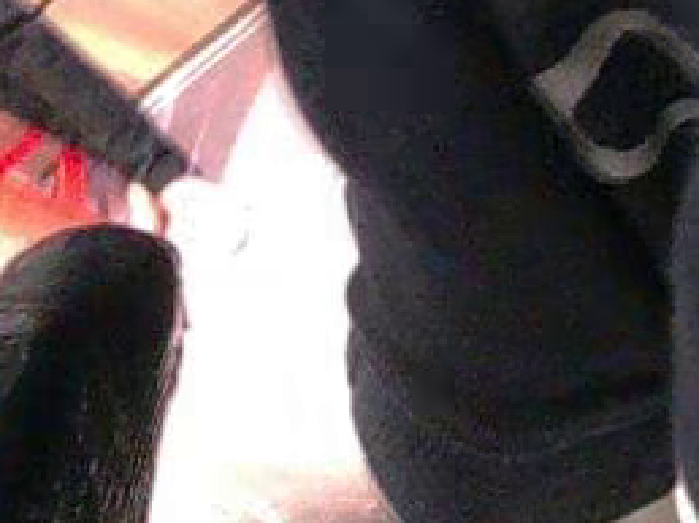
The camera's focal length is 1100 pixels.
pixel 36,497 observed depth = 7.2 centimetres
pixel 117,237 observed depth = 9.9 centimetres
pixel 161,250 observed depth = 10.1 centimetres
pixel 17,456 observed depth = 7.2 centimetres
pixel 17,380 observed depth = 7.7 centimetres
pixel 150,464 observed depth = 9.3 centimetres
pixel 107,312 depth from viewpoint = 9.0 centimetres
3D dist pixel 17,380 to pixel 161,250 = 2.6 centimetres
